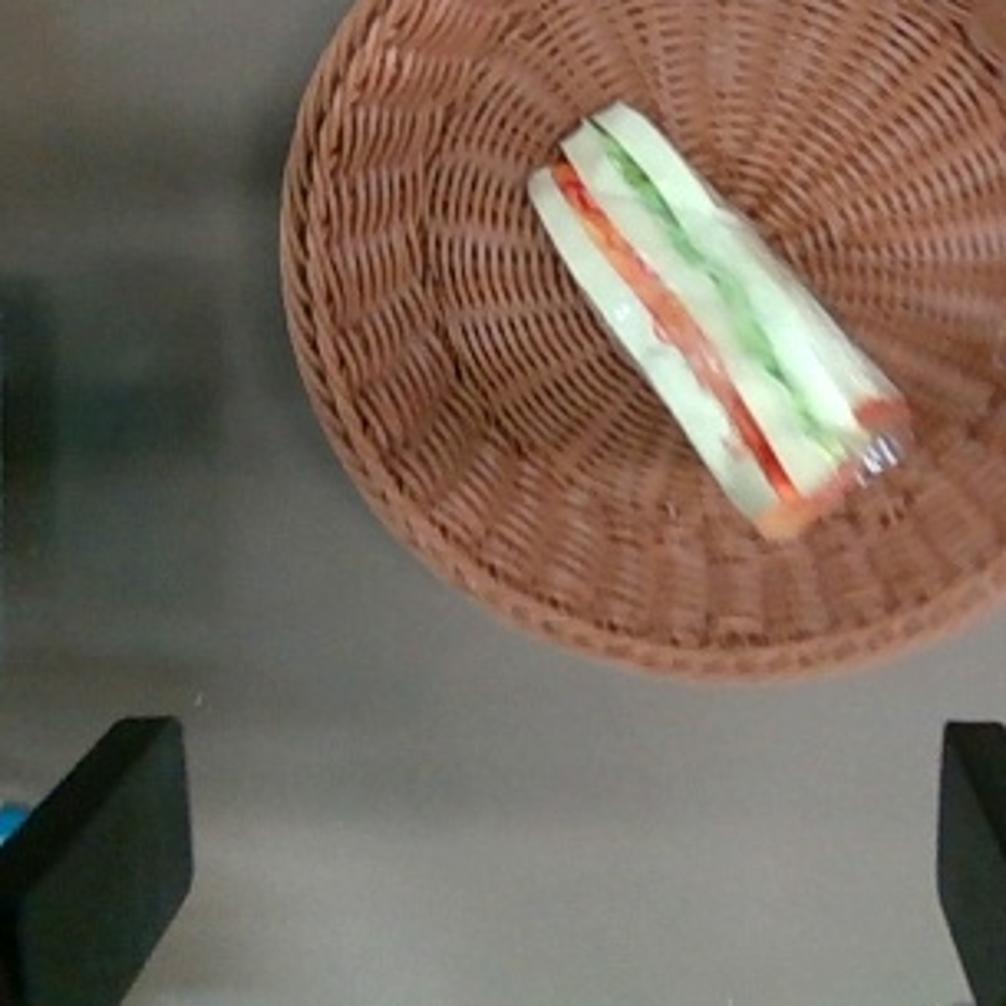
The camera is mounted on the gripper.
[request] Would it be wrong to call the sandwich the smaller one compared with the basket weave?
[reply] No
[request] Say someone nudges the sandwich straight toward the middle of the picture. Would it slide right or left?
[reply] Left
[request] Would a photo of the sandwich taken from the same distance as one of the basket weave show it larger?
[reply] No
